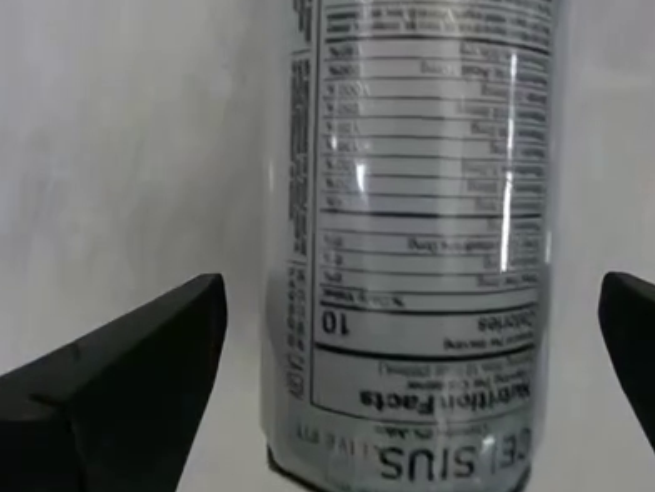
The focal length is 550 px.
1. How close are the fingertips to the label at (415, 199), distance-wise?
Around 0.033 metres, I'd say.
